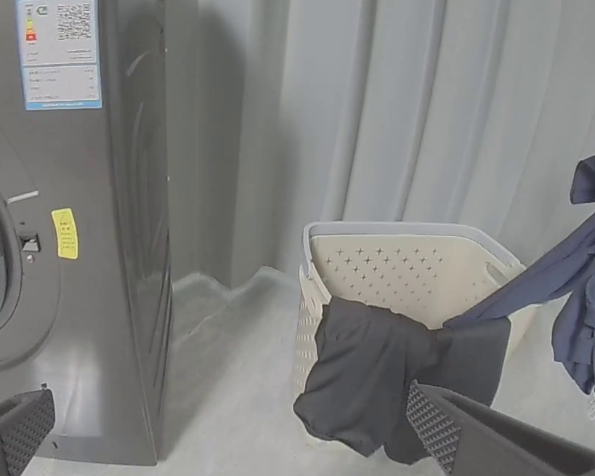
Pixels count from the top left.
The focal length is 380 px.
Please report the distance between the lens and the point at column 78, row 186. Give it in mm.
roughly 294 mm
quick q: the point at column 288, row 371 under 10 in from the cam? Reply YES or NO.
NO
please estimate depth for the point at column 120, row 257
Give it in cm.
roughly 34.3 cm
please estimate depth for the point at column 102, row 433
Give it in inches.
roughly 19.1 in
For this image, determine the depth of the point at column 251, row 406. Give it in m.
roughly 0.731 m
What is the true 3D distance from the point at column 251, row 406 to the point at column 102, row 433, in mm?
roughly 317 mm
